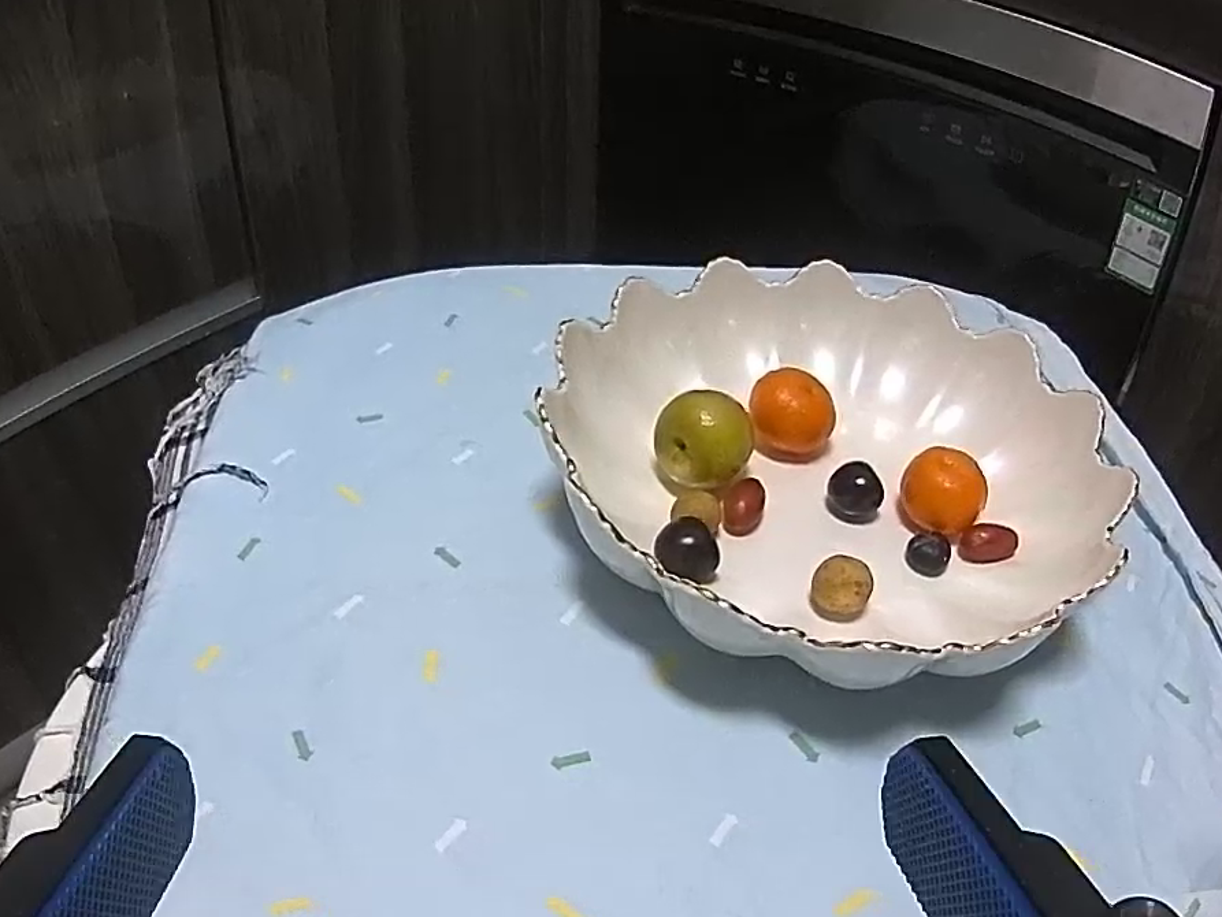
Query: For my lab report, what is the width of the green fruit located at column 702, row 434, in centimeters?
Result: 4.6
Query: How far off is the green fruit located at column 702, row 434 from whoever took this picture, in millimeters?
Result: 379
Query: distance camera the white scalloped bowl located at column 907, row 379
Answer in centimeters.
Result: 43.8
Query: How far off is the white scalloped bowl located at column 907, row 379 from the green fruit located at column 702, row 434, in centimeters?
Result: 15.2
